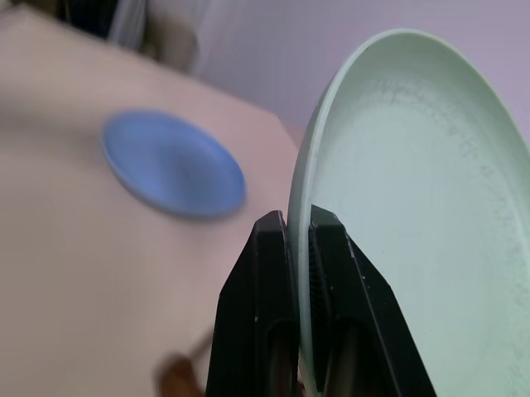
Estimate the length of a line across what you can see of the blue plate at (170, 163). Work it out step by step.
Physical span ≈ 19.9 cm
Opposite edges: (103, 130), (243, 200)
Span in the image = √((243 - 103)² + (200 - 130)²) = 157 px
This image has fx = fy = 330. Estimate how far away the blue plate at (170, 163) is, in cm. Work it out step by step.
Depth = focal length × physical span / span in the image = 330 × 19.9 / 157 = 41.8 cm
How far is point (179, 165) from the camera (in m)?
0.445
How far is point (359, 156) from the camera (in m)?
0.132
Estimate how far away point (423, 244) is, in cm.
14.8
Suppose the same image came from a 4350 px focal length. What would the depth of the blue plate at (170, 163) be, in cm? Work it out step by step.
Depth = focal length × physical span / span in the image = 4350 × 19.9 / 157 = 551.4 cm
